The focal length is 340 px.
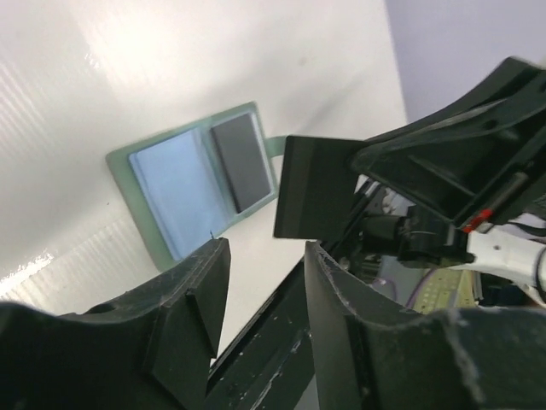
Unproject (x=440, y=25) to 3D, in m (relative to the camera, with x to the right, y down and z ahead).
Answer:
(0.280, -0.313, 0.564)

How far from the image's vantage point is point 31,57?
201 millimetres

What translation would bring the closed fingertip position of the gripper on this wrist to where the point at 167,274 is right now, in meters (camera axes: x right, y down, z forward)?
(-0.028, 0.004, -0.050)

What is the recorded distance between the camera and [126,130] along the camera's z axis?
24.7cm

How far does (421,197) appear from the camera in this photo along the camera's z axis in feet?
0.725

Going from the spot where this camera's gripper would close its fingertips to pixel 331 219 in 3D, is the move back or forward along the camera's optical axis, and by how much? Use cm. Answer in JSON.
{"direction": "forward", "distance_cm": 8.9}

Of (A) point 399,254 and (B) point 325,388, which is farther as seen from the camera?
(A) point 399,254

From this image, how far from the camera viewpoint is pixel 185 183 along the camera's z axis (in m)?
0.280

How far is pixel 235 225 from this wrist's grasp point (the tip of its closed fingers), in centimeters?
18.4

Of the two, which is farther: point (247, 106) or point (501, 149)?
point (247, 106)

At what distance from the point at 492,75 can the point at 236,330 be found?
11.95 inches

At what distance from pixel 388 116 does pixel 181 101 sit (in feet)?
1.385

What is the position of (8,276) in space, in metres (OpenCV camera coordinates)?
(-0.161, 0.041, 0.199)

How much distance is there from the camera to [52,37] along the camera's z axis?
209 mm

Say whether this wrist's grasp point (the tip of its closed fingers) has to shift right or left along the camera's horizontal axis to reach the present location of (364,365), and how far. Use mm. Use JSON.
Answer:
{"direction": "right", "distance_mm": 19}

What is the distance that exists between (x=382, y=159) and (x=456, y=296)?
0.585 metres

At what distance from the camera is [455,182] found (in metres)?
0.212

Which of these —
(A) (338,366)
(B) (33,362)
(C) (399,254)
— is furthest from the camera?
(C) (399,254)

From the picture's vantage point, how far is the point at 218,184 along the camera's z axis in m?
0.305

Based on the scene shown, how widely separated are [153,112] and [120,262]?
0.118 metres

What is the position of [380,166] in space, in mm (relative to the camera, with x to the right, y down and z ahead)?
(66, -27, 212)

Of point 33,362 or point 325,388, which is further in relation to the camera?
point 325,388

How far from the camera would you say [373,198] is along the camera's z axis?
536 millimetres

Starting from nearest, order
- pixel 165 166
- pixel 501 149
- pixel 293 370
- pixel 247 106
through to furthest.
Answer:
pixel 501 149 < pixel 165 166 < pixel 247 106 < pixel 293 370

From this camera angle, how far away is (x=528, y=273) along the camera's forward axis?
0.411 m

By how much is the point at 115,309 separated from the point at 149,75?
0.234 metres

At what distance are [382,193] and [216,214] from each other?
350 millimetres
